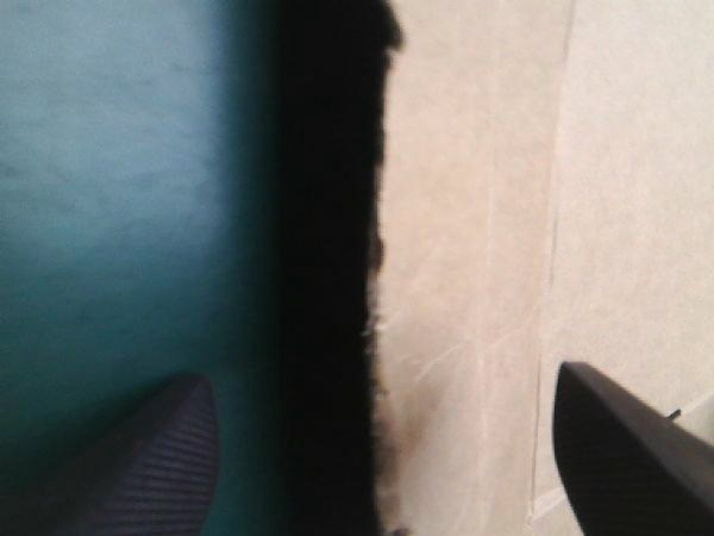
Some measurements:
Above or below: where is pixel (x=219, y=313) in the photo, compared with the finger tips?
Above.
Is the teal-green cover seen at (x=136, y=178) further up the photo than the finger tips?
Yes.
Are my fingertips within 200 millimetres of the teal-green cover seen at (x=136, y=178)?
Yes.
